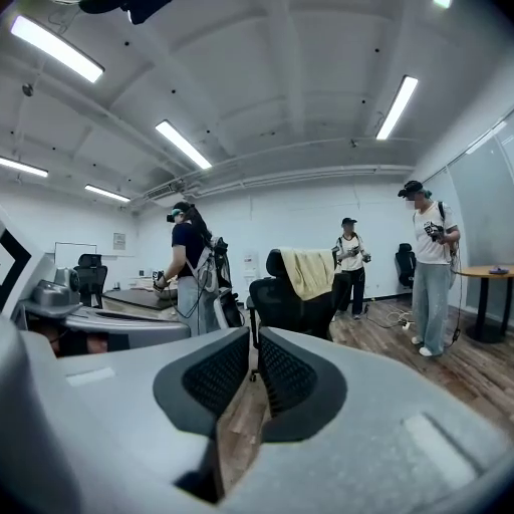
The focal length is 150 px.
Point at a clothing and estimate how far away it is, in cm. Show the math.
Position in the image: (310, 271)
Endpoints: (306, 250), (306, 300)
Span in the image = 300 - 250 = 50 px
Physical span ≈ 18.3 cm
Depth = focal length * physical span / span in the image = 150 * 18.3 / 50 = 54.9 cm
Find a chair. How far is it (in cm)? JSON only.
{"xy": [286, 295], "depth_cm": 70.6}
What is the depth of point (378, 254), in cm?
268.0
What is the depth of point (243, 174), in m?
3.32
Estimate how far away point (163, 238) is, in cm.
420.3
